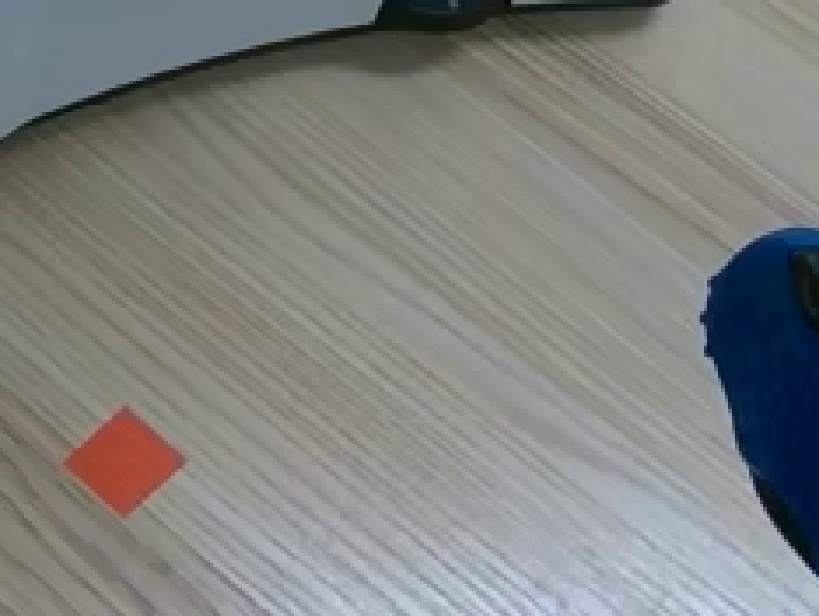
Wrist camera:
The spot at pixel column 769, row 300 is 20.2 centimeters above the tabletop.
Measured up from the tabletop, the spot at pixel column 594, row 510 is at 0.0 centimeters.
